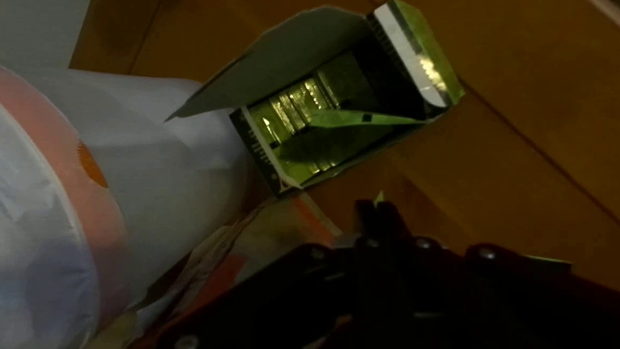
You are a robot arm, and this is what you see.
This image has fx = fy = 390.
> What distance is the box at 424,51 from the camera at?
20.9 centimeters
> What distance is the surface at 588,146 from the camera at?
26.0 centimeters
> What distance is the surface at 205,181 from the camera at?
31.9 centimeters
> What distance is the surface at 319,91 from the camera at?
28.6 centimeters
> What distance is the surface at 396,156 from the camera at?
31.7 centimeters
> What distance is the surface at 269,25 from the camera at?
33.1 centimeters
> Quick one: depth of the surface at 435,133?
30.0 centimeters
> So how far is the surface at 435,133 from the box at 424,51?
10.3 centimeters
